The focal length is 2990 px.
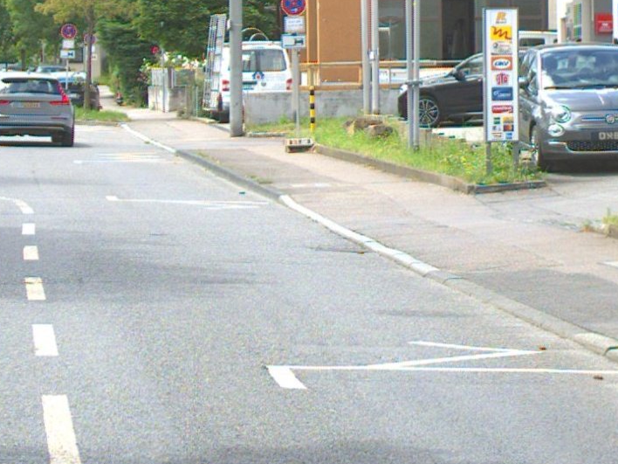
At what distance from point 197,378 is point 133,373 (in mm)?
337

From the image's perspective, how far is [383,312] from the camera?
1952 centimetres

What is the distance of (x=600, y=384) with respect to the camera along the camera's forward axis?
50.0 feet

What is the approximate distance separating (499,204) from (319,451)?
68.5 feet

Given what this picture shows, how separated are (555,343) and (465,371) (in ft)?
6.38

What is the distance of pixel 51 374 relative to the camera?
1501 cm

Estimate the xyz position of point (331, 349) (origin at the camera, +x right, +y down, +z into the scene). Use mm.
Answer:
(121, 650, 16619)

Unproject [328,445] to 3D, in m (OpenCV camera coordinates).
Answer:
(0.08, 0.87, 12.28)

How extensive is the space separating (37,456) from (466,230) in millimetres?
16734

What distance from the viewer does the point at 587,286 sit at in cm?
2164

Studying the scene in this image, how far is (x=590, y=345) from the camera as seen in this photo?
57.0 ft

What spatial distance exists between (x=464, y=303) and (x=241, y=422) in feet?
25.0

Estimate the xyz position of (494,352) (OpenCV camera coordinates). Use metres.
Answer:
(1.04, 0.67, 16.81)

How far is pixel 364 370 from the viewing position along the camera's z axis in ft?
51.3

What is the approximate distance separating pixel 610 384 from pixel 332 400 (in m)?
1.83

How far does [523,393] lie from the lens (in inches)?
573

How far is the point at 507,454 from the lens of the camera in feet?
40.0

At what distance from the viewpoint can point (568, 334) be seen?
1806cm
